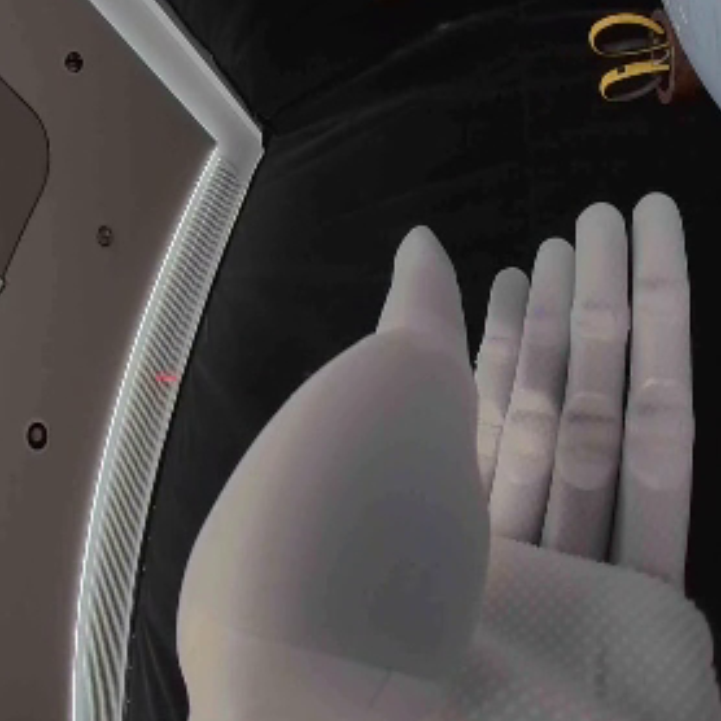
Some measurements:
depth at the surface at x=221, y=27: 1.209 m.
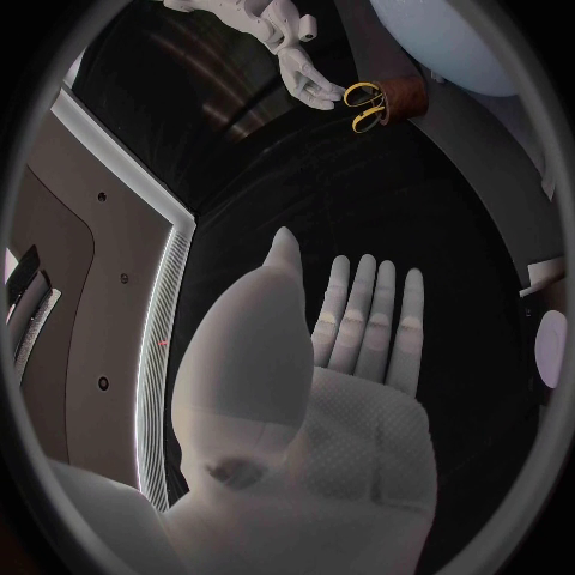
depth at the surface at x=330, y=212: 0.745 m.
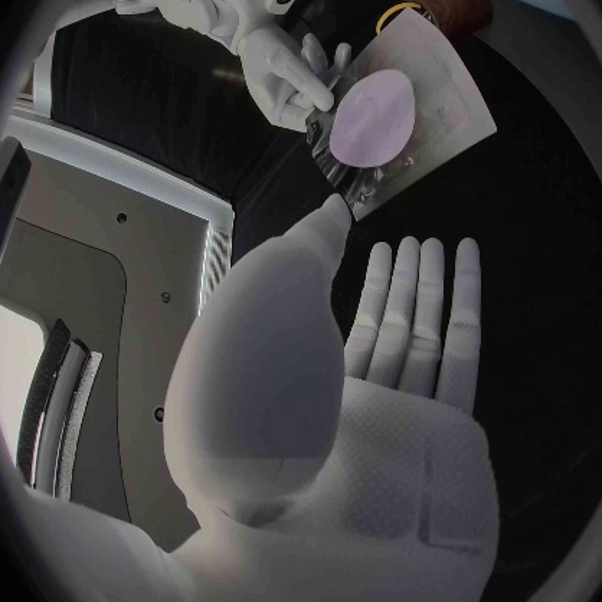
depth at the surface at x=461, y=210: 0.433 m.
